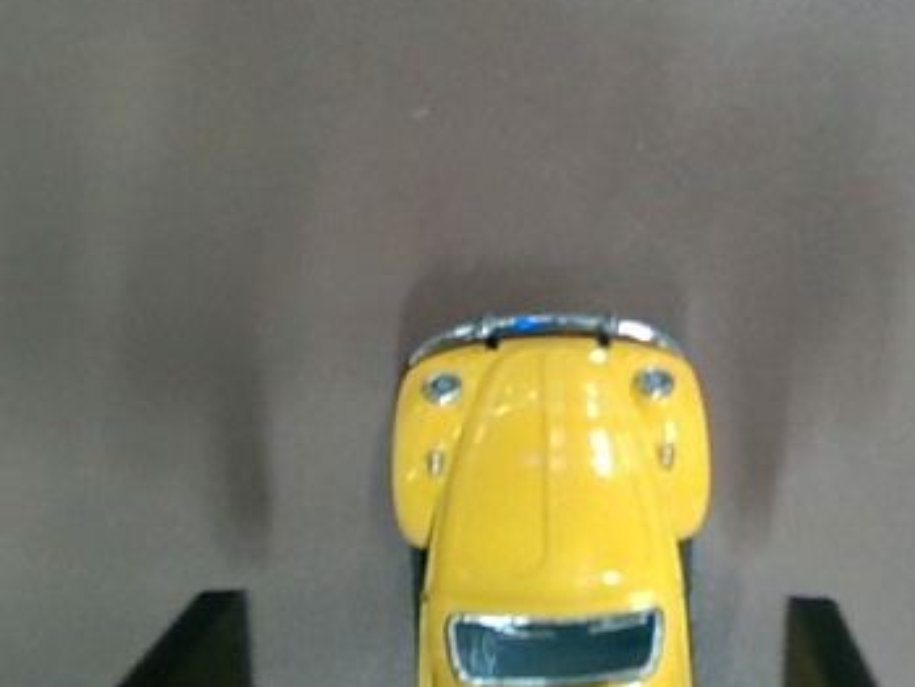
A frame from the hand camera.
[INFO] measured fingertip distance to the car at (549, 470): 4.5 centimeters.
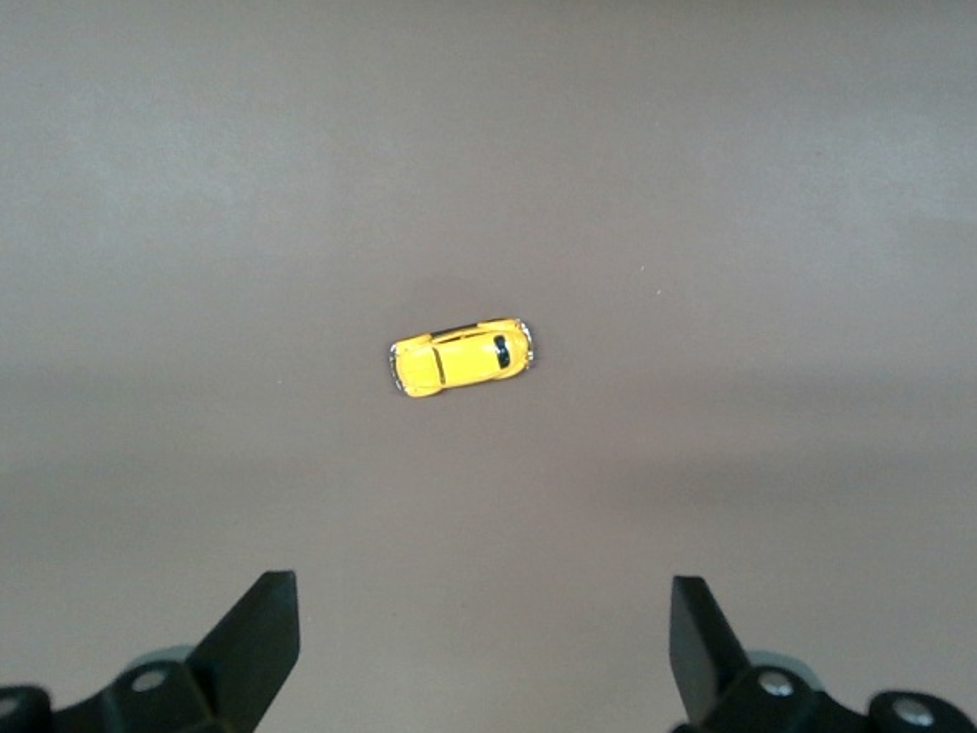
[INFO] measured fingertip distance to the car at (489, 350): 32.6 centimeters.
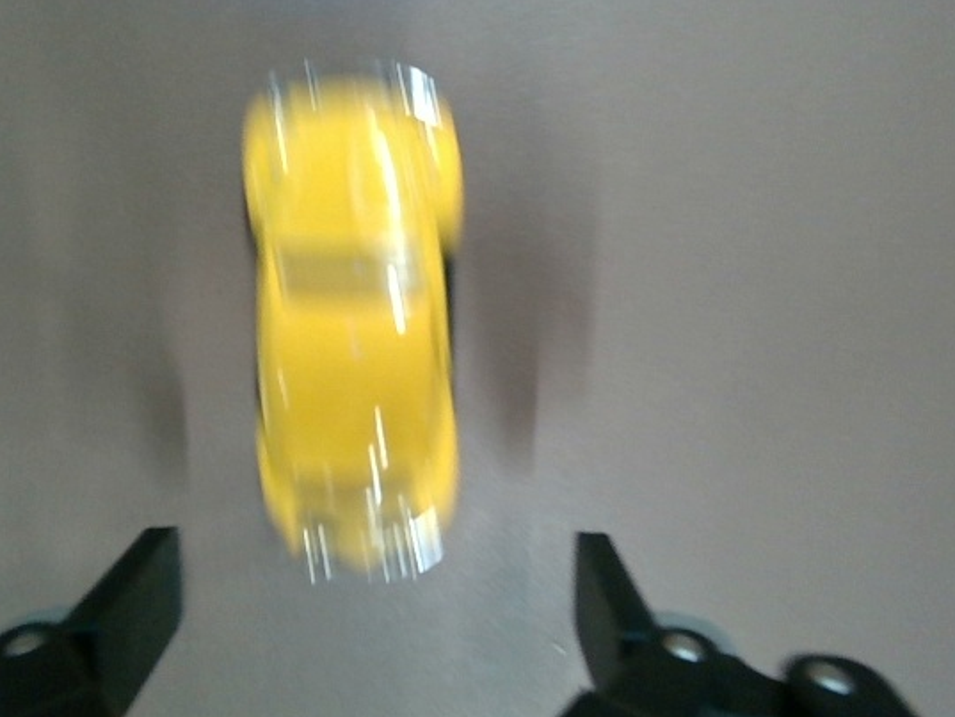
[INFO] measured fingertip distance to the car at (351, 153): 9.5 centimeters.
